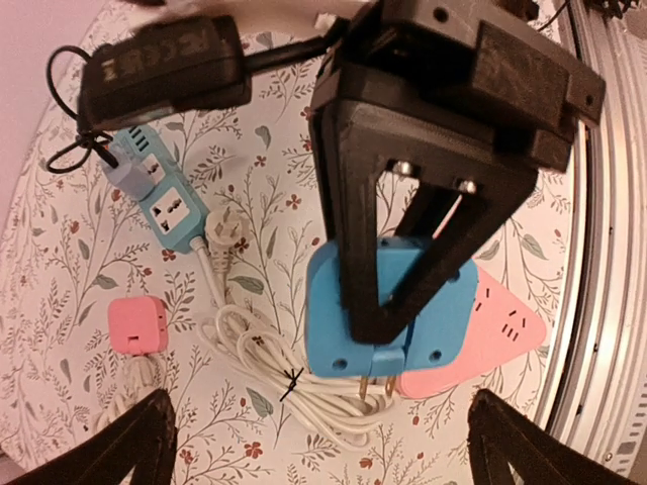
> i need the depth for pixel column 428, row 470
about 255 millimeters
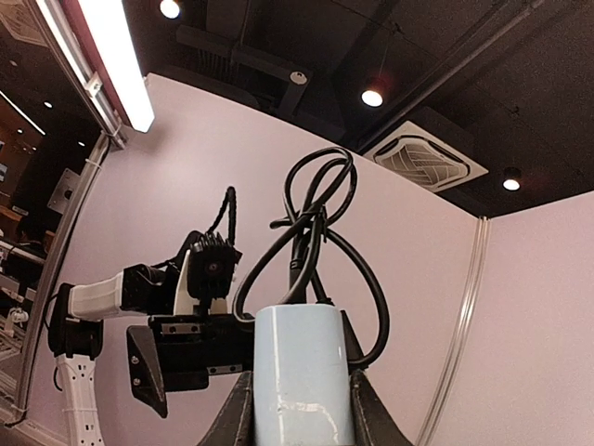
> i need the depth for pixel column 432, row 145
about 2546 millimeters
